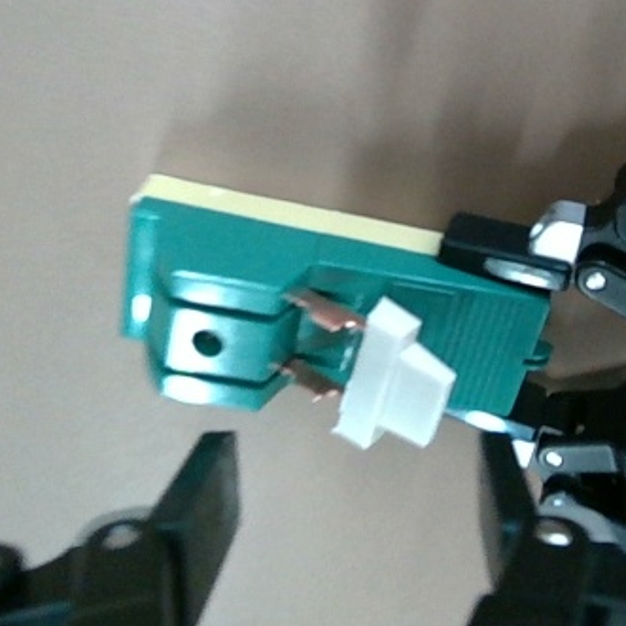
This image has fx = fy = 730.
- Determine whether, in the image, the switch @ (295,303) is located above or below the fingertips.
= above
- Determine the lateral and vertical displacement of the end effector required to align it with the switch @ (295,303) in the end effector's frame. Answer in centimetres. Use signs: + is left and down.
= [+1.7, -3.3]
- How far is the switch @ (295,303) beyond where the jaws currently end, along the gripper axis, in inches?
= 1.2
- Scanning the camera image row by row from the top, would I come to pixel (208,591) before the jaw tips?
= no
